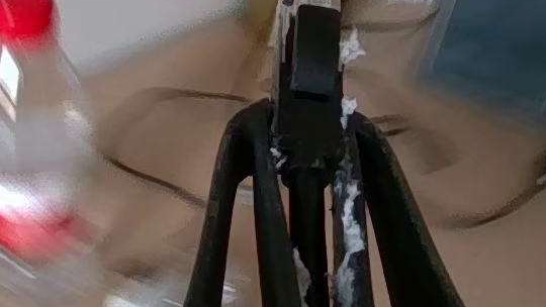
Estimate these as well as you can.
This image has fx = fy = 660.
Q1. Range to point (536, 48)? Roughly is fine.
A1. 66 cm

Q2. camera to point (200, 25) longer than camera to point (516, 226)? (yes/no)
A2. yes

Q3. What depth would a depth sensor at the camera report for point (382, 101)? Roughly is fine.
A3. 68 cm

